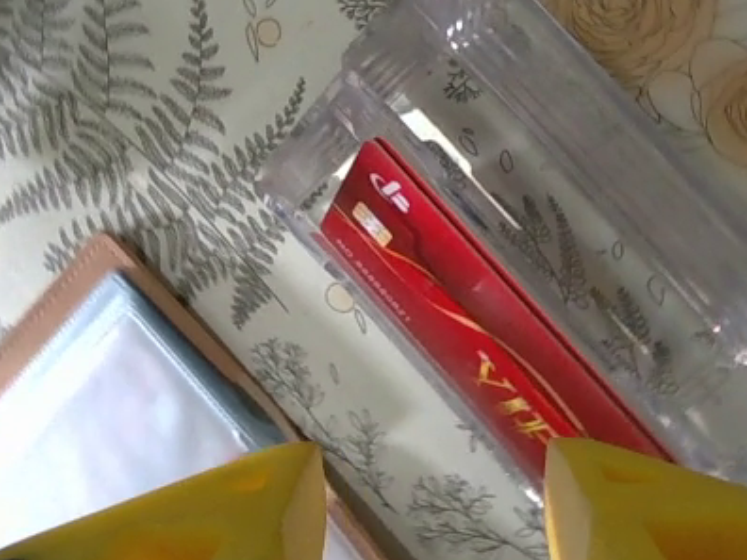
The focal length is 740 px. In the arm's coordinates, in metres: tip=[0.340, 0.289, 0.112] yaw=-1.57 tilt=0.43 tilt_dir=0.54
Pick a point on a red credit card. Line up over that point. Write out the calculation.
Red credit card: at (498, 351)
Going straight down, the gripper lands at: (498, 346)
Error right in the picture ≈ 0.000 m
Error up in the picture ≈ -0.003 m
Picture right, in the arm's axes = (cos(yaw), sin(yaw)) = (cos(-1.57), sin(-1.57)) = (0.001, -1.000)
Picture up, in the arm's axes = (-sin(yaw), cos(yaw)) = (1.000, 0.001)
Move = error right · picture right + error up · picture up = 0.000 · (0.001, -1.000) + (-0.003) · (1.000, 0.001) = (-0.003, 0.000) m
New position = tip + move = (0.340, 0.289) + (-0.003, 0.000) = (0.337, 0.289) m
Distance to move = √((-0.003)² + 0.000²) = 0.003 m
Lined up already (within 0.02 m)? 0.003 < 0.02, so yes
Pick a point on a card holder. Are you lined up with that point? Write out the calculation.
Card holder: at (108, 342)
Going straight down, the gripper lands at: (498, 346)
Error right in the picture ≈ -0.111 m
Error up in the picture ≈ -0.012 m
Picture right, in the arm's axes = (cos(yaw), sin(yaw)) = (cos(-1.57), sin(-1.57)) = (0.001, -1.000)
Picture up, in the arm's axes = (-sin(yaw), cos(yaw)) = (1.000, 0.001)
Move = error right · picture right + error up · picture up = -0.111 · (0.001, -1.000) + (-0.012) · (1.000, 0.001) = (-0.012, 0.111) m
New position = tip + move = (0.340, 0.289) + (-0.012, 0.111) = (0.328, 0.400) m
Distance to move = √((-0.012)² + 0.111²) = 0.112 m
Lined up (within 0.02 m)? 0.112 ≥ 0.02, so no
